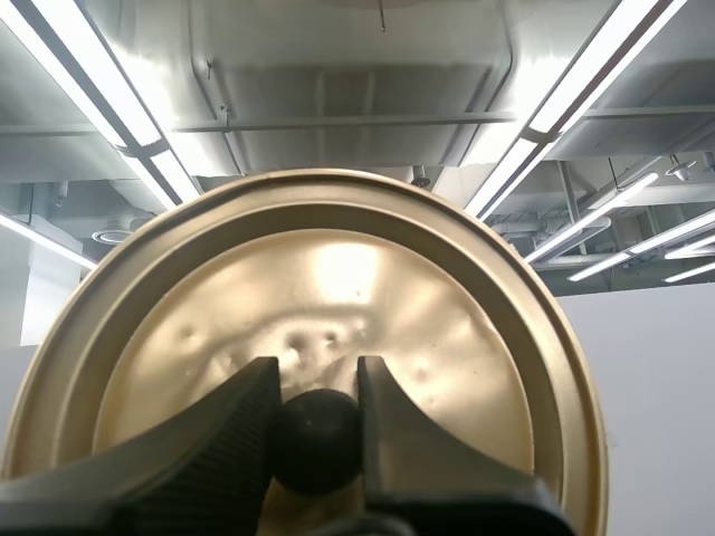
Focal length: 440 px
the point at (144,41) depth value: 1.36 meters
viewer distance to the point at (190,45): 1.37 meters
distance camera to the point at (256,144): 1.78 meters
